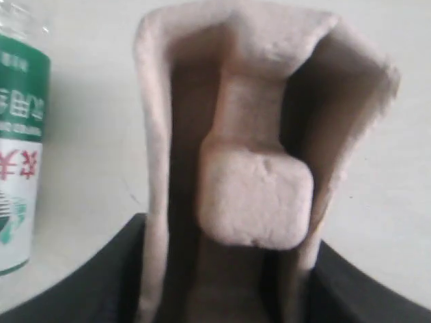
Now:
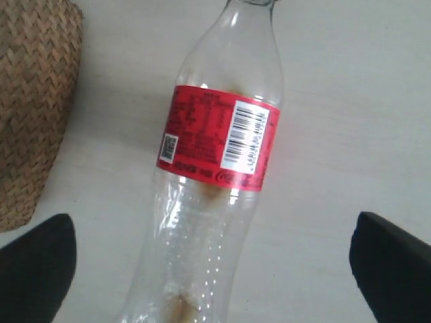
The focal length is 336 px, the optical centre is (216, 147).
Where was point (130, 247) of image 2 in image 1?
out of view
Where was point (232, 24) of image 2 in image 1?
out of view
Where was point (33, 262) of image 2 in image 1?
on the gripper
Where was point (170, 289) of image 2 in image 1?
out of view
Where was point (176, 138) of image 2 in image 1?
out of view
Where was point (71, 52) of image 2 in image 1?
out of view
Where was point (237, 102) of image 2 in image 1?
out of view
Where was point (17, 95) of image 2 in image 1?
out of view
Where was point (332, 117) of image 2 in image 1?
out of view
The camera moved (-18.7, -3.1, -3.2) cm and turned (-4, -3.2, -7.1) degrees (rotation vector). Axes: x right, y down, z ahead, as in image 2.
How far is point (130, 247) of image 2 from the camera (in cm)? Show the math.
Match in image 1: out of view, so can't triangulate
Depth ~ 22.9 cm
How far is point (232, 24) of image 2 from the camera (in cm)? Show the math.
Match in image 1: out of view, so can't triangulate
Depth ~ 22.3 cm
